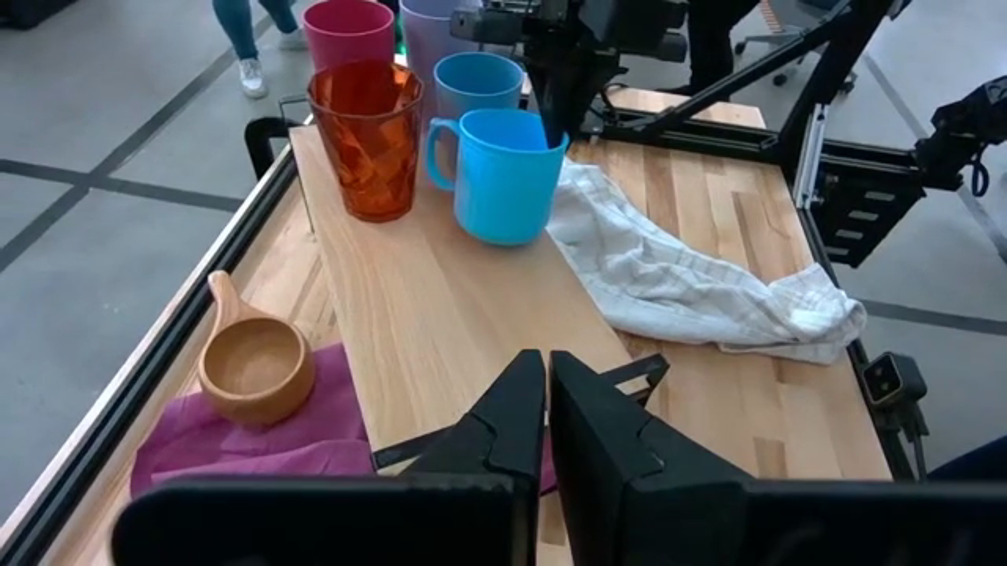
Quick one: is the orange-red tumbler at 365,140 under 0.17m wide? Answer: Yes
Estimate the distance between the camera and the tan handled cup at 252,370. Answer in meters. A rough figure will do. Answer: Approx. 0.49m
Tell me: the lavender tumbler at 433,24 or the orange-red tumbler at 365,140, which is nearer the camera? Answer: The orange-red tumbler
Next: overall length of the orange-red tumbler at 365,140. Answer in meters. A rough figure will do. Answer: Approx. 0.13m
